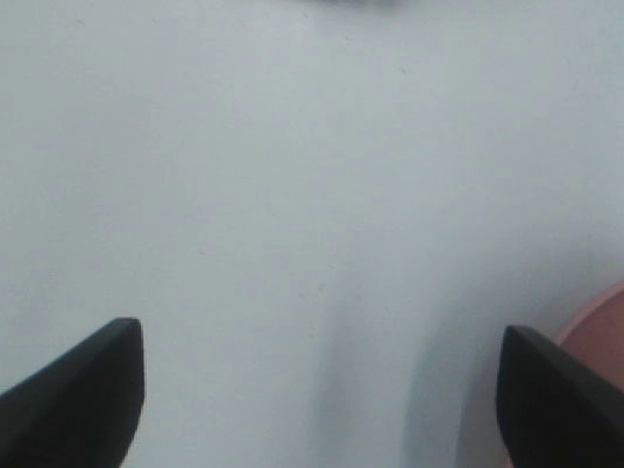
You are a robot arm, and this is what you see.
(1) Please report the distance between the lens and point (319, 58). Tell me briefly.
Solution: Roughly 0.292 m.
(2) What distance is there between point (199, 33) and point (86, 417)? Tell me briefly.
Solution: That's roughly 0.238 m.
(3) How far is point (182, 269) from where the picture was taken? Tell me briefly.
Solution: I'd estimate 0.263 m.
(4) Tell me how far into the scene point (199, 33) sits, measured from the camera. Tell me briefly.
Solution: It's about 0.291 m away.
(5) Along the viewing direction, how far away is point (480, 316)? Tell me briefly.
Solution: That's 0.263 m.
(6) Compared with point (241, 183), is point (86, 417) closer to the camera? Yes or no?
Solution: Yes.
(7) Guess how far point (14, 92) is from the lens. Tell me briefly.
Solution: Its depth is about 0.279 m.
